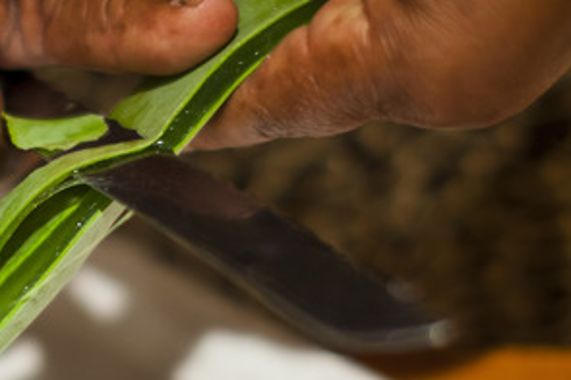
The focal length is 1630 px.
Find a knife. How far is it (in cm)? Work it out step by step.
Position in the image: (271, 256)
Endpoints: (93, 167), (442, 346)
Size in the image = √((442 - 93)² + (346 - 167)²) = 392 px
Physical size ≈ 10.6 cm
Depth = focal length · physical size / size in the image = 1630 · 10.6 / 392 = 44.1 cm
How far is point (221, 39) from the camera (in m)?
0.47
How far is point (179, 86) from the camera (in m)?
0.48
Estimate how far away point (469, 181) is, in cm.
64.0
